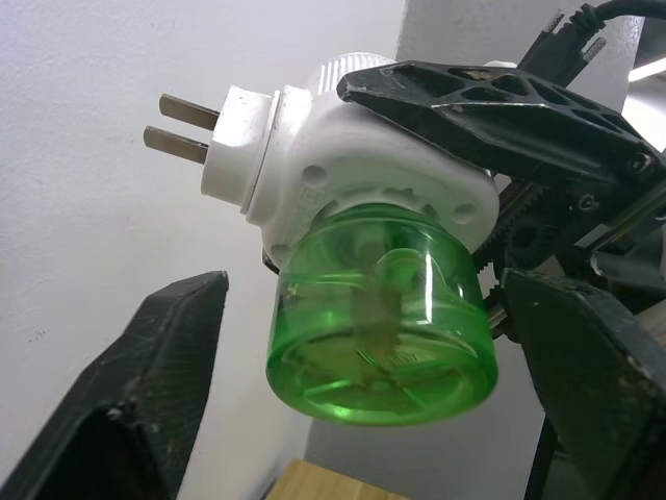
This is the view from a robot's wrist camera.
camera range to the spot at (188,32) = 24.8 centimeters
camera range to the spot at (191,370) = 7.6 centimeters
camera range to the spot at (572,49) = 12.5 centimeters
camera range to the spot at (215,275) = 9.1 centimeters
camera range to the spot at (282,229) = 10.5 centimeters
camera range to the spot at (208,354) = 8.4 centimeters
